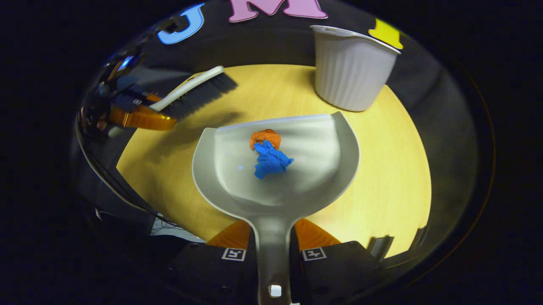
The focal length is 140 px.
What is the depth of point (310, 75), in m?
0.39
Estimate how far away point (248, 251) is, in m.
0.07
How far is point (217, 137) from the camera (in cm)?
19.8
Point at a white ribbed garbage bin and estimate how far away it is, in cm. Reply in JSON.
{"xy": [351, 72], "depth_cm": 15.8}
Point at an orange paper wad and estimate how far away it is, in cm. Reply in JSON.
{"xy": [264, 137], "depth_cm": 18.4}
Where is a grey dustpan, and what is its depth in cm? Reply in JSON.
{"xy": [314, 169], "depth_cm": 16.4}
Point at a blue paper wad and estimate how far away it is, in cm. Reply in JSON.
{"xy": [272, 161], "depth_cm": 17.5}
